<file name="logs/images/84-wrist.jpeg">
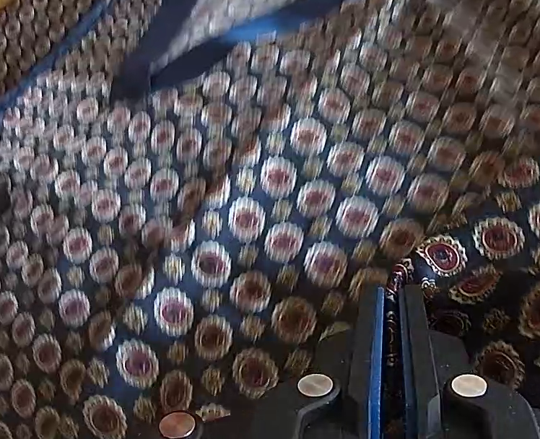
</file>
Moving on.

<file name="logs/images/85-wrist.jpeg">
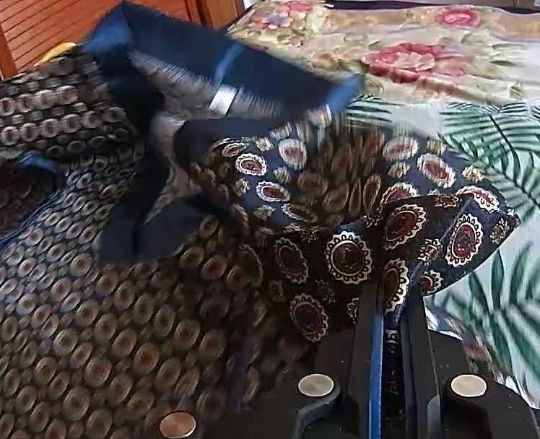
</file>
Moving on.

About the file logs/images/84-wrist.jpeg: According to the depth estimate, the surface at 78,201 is 19.1 cm from the camera.
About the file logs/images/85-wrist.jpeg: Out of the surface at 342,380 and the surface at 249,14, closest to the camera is the surface at 342,380.
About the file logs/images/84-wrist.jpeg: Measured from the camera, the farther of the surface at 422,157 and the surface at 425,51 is the surface at 425,51.
